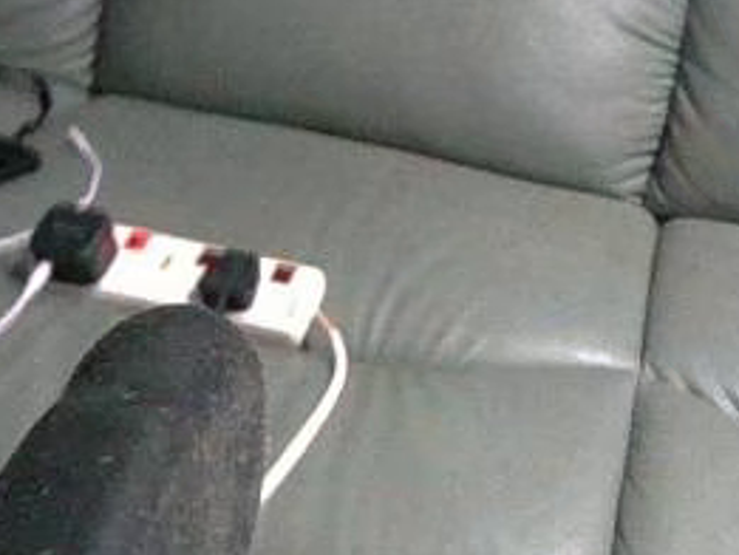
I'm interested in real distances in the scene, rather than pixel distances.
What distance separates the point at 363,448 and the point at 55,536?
60.6 cm

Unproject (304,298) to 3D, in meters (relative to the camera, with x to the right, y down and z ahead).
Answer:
(-0.042, 0.014, 0.763)

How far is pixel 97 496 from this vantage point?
6.8 centimetres

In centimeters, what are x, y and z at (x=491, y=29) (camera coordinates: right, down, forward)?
(10.2, -20.6, 95.2)

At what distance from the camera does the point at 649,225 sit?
3.033 feet

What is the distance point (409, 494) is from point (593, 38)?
0.471 m

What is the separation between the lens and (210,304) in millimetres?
753

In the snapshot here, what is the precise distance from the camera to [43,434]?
77 mm

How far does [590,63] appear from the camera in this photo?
0.945 metres

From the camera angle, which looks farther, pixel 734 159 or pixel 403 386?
pixel 734 159

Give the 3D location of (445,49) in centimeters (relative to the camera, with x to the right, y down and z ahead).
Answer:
(6.4, -19.0, 95.6)

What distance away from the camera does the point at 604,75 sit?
0.946m

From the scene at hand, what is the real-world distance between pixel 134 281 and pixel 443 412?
0.743 ft

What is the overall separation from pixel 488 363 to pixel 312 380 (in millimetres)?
118

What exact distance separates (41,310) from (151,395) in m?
0.696

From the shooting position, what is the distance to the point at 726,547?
2.017 feet

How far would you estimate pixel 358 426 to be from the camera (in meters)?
0.681

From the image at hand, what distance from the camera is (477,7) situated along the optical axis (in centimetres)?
95.4

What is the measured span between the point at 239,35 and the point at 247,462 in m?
0.927
